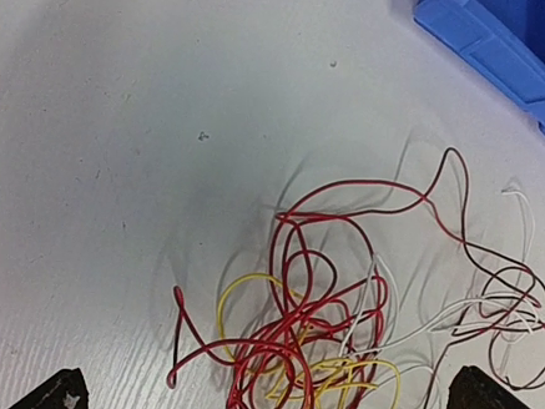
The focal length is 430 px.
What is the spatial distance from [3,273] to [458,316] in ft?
0.885

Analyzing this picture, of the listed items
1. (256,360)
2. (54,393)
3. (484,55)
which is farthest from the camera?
(484,55)

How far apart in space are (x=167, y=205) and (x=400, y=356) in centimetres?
16.6

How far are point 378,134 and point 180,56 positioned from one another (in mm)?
121

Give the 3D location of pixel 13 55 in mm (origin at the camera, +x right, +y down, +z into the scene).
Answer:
(-125, -70, 169)

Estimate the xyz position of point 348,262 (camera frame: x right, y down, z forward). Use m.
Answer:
(0.042, 0.032, 0.232)

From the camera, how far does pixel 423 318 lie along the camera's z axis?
0.251 m

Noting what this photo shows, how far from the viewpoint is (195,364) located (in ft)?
0.650

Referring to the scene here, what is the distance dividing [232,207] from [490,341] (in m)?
0.217

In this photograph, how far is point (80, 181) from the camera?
0.595 ft

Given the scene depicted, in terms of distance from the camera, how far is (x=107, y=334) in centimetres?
18.3

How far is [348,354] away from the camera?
0.736 feet

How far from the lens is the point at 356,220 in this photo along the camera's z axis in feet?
0.769

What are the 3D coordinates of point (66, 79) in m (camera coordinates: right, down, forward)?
(-0.098, -0.059, 0.179)

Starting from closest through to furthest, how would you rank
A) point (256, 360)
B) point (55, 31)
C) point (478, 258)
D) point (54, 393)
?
1. point (54, 393)
2. point (55, 31)
3. point (256, 360)
4. point (478, 258)

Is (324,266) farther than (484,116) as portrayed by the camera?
No

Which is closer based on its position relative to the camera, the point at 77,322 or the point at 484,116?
the point at 77,322

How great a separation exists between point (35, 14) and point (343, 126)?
6.92 inches

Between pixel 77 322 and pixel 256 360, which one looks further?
pixel 256 360

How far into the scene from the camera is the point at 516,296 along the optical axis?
0.287 m

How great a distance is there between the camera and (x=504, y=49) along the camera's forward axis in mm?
220

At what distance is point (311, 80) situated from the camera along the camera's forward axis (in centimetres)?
22.7

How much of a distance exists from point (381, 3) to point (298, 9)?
6.3 cm
